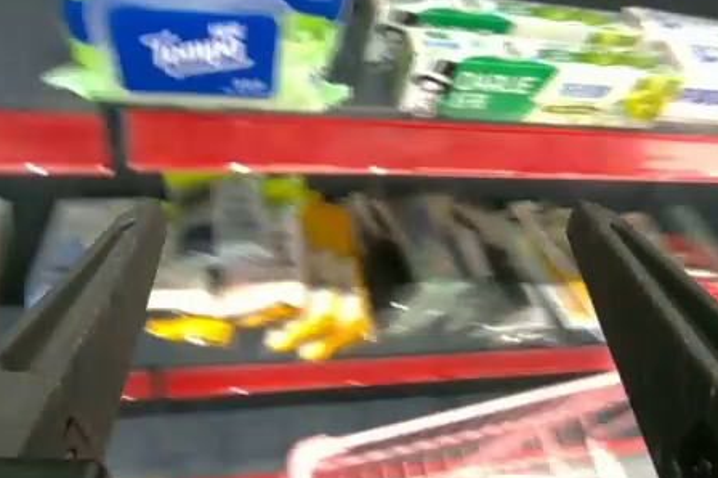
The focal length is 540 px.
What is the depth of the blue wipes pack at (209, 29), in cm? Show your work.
True size: about 15.9 cm
Edges: (66, 29), (342, 29)
Apparent size = 342 - 66 = 276 px
Depth = focal length * true size / apparent size = 540 * 15.9 / 276 = 31.1 cm
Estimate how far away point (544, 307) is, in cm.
76.1
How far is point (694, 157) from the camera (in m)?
0.439
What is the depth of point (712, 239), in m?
0.916
